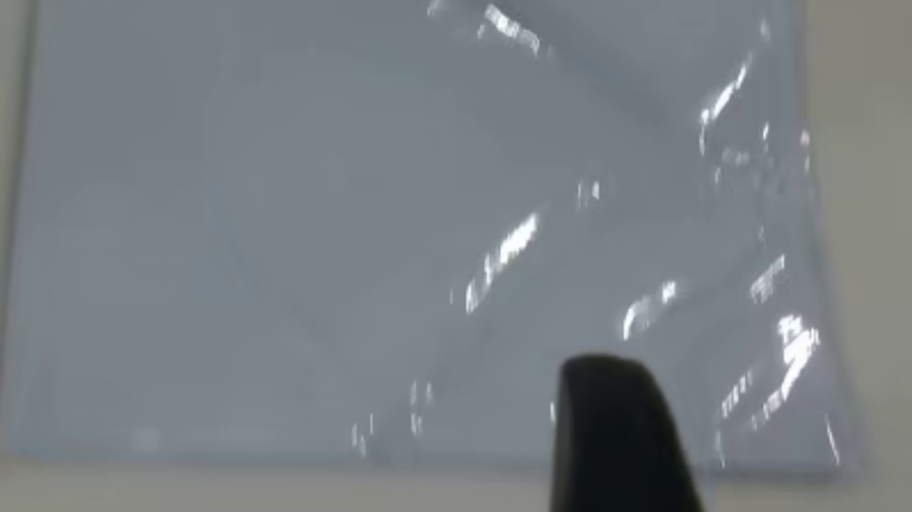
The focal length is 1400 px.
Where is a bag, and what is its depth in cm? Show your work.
Location: (373, 156)
Edge pixels: (24, 154), (815, 215)
Size in pixels = √((815 − 24)² + (215 − 154)²) = 793 px
Real size ≈ 29.5 cm
Distance from the camera = focal length × real size / size in pixels = 1400 × 29.5 / 793 = 52.1 cm
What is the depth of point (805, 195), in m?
0.535
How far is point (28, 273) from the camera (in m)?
0.486
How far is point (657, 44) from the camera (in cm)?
55.6
